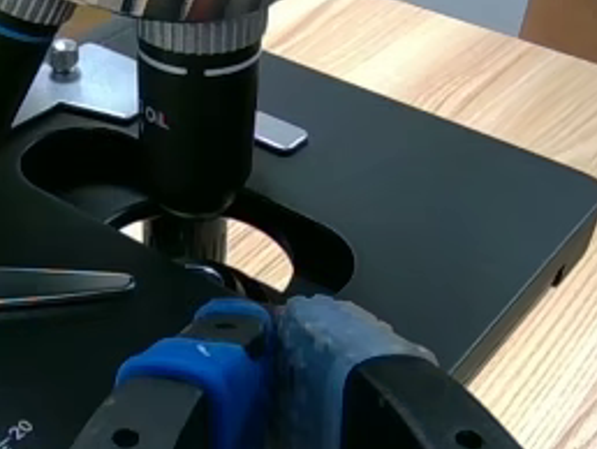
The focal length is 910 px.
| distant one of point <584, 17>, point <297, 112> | point <584, 17> |
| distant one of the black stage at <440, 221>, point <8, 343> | the black stage at <440, 221> |
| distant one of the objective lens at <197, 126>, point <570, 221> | point <570, 221> |
